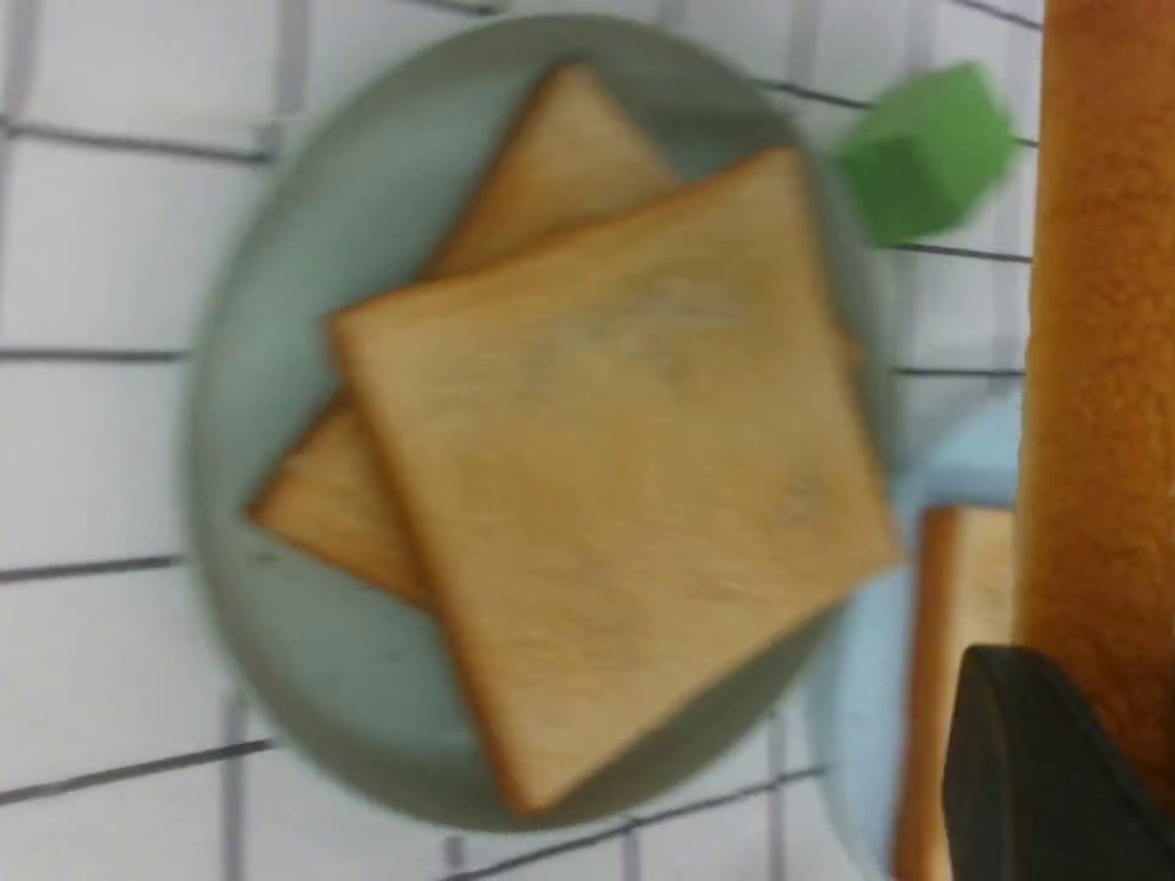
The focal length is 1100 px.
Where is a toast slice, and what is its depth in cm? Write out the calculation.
Location: (602, 389)
Endpoints: (561, 237), (725, 673)
Apparent size = sqrt((725 - 561)^2 + (673 - 237)^2) = 466 px
Physical size: about 10.5 cm
Depth = focal length * physical size / apparent size = 1100 * 10.5 / 466 = 24.8 cm
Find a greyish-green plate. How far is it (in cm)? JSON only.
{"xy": [331, 646], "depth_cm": 23.5}
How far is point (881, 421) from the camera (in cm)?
30.0
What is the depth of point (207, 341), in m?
0.207
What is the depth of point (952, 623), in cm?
32.7
